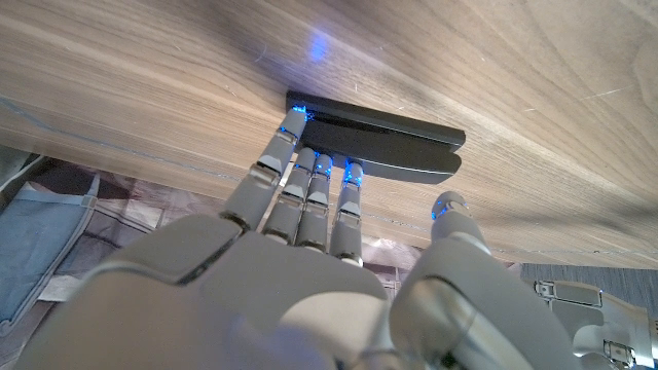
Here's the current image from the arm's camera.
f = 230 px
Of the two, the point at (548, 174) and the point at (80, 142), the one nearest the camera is the point at (548, 174).
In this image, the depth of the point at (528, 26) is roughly 9 centimetres.
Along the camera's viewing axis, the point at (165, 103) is 18 centimetres out.
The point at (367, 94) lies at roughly 13 centimetres from the camera.
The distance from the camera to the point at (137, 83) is 17 centimetres.
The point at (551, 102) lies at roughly 12 centimetres from the camera.
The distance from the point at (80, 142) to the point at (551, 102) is 47 centimetres.
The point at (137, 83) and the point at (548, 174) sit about 31 centimetres from each other.
